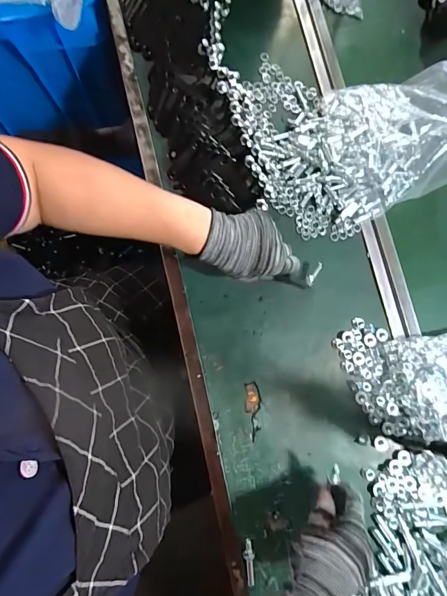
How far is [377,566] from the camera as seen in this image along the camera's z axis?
0.448 meters

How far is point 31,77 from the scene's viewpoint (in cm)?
61.7

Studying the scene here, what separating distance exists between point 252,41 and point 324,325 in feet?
1.510

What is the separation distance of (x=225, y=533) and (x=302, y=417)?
170 mm

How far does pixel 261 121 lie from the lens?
0.538 m

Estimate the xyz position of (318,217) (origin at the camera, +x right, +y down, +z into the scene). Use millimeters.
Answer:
(136, -116, 521)

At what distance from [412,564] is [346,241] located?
0.420 metres

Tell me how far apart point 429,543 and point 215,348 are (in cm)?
36.0

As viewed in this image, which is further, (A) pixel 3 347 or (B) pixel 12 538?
(A) pixel 3 347

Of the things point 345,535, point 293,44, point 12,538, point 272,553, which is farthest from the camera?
point 293,44

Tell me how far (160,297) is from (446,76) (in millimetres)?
540

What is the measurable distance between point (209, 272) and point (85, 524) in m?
0.333

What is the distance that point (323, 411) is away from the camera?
1.586 ft

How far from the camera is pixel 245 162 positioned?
0.473m

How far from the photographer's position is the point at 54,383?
0.831 ft

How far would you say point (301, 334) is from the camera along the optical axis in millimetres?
497

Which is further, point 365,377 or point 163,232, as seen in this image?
point 365,377

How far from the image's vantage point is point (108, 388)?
30.5 centimetres

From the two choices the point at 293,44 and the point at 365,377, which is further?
the point at 293,44

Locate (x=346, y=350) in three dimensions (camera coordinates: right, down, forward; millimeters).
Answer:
(166, 71, 492)

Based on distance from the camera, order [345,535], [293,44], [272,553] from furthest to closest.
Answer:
[293,44]
[272,553]
[345,535]

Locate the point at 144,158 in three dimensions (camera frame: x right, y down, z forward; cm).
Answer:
(-11.6, -20.5, 53.4)

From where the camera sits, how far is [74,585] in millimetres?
226
